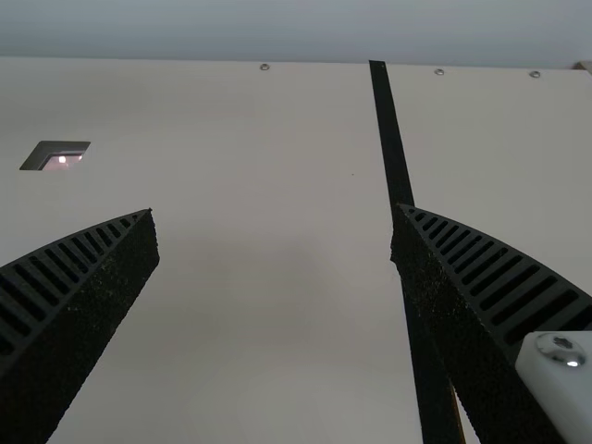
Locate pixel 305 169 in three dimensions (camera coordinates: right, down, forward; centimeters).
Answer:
(1.0, -5.8, 40.5)

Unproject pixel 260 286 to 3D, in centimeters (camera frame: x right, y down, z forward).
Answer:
(-3.1, 5.6, 31.5)

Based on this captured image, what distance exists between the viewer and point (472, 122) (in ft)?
1.516

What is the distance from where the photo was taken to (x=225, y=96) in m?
0.489

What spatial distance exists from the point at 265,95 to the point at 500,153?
11.98 inches

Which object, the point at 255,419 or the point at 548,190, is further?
the point at 548,190

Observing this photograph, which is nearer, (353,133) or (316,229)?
(316,229)

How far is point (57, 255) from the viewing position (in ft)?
0.289

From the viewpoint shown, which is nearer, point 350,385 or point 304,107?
point 350,385

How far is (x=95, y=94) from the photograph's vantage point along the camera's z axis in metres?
0.490

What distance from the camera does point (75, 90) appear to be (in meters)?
0.497

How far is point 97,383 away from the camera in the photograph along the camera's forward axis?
0.867 ft

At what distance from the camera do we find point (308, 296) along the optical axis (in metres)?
0.310

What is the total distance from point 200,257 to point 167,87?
29.3 cm

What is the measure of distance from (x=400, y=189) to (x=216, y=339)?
0.240m

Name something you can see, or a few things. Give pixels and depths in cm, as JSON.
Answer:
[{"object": "black strip", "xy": [392, 148], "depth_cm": 42.8}]

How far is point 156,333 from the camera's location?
0.944 ft

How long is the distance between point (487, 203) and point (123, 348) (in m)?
0.368
